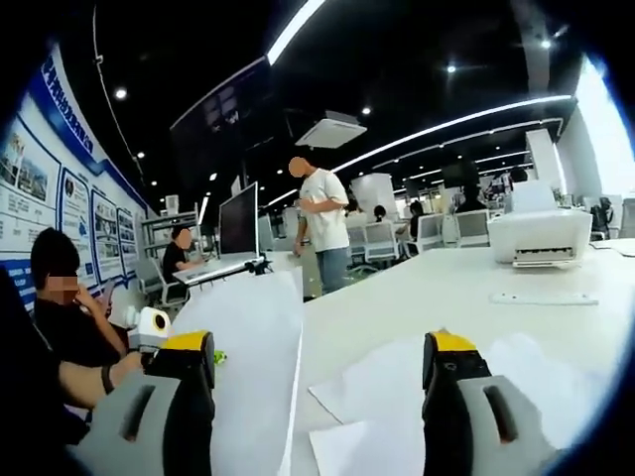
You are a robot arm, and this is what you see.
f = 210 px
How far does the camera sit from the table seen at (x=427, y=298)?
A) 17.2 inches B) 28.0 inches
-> A
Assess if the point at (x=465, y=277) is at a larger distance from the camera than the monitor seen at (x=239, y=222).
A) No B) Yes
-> A
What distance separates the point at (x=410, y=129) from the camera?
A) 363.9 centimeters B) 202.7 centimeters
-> A
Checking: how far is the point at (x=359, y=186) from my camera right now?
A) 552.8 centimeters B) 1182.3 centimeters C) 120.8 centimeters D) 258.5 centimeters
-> A
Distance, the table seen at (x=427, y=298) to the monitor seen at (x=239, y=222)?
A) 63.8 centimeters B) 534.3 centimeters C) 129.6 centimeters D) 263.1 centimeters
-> A
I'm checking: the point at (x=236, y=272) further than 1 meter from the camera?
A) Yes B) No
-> B
